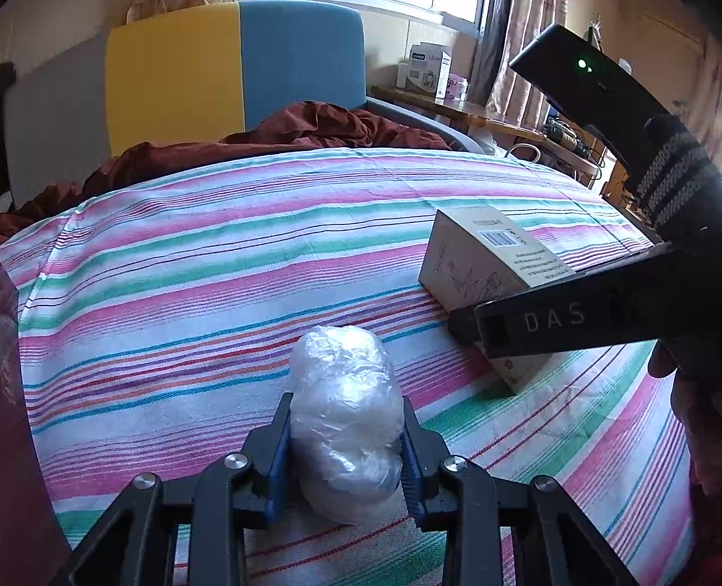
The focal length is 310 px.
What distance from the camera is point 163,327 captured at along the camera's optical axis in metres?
0.14

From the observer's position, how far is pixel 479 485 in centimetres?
6.2

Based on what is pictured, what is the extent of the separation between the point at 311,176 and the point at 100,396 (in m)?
0.27

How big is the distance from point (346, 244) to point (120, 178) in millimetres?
301

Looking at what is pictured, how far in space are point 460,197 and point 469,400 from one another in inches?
9.57

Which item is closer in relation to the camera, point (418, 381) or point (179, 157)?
point (418, 381)

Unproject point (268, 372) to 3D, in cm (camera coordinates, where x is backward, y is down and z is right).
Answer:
(-13.0, 3.5, -4.1)

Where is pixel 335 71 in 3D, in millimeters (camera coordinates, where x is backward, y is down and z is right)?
(-737, -658, -64)

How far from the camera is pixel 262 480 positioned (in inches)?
2.54

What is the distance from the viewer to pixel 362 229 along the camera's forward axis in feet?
0.76

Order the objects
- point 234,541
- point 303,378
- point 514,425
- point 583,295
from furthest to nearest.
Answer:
point 514,425 → point 303,378 → point 583,295 → point 234,541

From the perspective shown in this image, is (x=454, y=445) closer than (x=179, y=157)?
Yes

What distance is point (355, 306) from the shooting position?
0.552ft

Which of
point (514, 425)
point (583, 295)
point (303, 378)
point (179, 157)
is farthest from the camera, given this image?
point (179, 157)

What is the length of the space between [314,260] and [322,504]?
14.3 cm

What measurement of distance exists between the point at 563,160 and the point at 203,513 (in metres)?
1.89

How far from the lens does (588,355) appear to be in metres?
0.16

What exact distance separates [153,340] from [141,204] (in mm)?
176

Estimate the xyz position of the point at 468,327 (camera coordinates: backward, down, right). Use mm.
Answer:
(-142, 16, 52)

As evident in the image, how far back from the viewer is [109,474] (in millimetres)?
76

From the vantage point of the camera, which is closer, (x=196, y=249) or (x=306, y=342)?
(x=306, y=342)

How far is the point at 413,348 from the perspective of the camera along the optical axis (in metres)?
0.15

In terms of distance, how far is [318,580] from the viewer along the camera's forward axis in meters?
0.07
